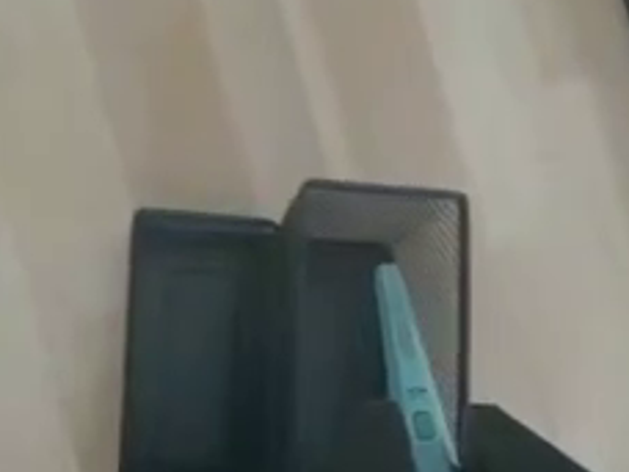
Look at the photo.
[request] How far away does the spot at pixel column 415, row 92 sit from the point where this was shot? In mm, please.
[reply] 395 mm.
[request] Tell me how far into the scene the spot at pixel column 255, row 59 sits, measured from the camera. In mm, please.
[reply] 384 mm.
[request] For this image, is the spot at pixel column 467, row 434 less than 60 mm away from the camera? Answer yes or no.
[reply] No.
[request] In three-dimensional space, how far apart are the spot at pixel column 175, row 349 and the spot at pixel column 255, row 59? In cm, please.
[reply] 12.6 cm.
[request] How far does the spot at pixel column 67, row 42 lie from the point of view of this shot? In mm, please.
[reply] 370 mm.
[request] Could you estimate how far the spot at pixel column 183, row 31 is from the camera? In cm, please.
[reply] 38.0 cm.
